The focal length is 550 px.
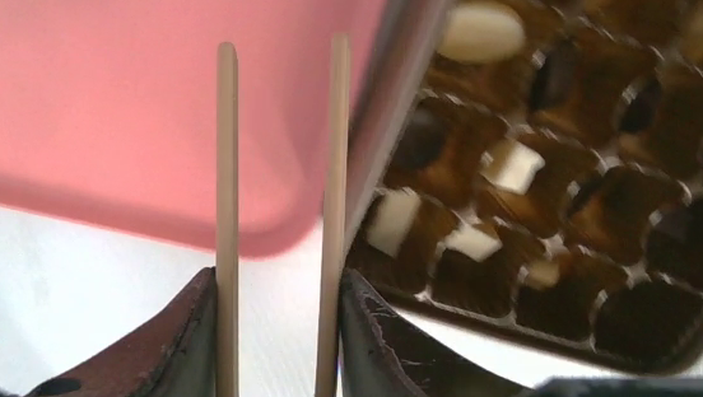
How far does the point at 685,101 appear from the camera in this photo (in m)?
0.248

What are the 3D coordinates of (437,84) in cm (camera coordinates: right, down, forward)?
(3.5, -4.7, 23.6)

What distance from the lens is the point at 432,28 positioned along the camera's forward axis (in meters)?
0.201

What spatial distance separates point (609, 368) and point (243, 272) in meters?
0.185

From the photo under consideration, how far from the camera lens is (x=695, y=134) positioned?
25.0cm

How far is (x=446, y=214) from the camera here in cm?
24.6

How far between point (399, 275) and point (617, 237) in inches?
3.93

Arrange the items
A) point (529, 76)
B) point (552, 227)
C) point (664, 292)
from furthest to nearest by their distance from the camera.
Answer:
point (664, 292) > point (552, 227) > point (529, 76)

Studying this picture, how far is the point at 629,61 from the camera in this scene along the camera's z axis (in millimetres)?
230

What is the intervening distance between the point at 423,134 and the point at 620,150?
8.3 cm

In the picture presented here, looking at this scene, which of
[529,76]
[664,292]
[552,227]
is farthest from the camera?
[664,292]

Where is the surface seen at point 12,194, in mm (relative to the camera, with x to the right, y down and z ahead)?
(-168, -2, 252)

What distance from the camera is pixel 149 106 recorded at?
0.250m

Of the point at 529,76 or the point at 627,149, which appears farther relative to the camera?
the point at 627,149

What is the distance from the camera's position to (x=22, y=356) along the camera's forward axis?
0.969 feet

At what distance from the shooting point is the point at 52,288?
0.281 m

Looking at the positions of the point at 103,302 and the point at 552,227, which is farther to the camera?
the point at 103,302

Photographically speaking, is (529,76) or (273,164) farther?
(273,164)

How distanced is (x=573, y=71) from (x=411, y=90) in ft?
0.266

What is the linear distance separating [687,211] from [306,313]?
18.9 cm

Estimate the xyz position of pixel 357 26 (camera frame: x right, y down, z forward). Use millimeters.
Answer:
(2, -77, 247)

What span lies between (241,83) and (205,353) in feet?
0.552

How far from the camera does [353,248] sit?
259mm
